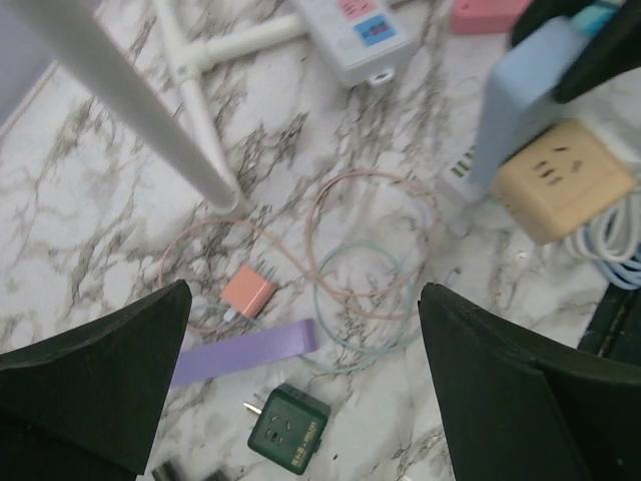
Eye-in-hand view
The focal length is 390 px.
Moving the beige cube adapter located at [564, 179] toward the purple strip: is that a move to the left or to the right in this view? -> left
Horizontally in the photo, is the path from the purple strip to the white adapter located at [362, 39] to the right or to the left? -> right
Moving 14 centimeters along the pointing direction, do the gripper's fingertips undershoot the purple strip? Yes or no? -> no
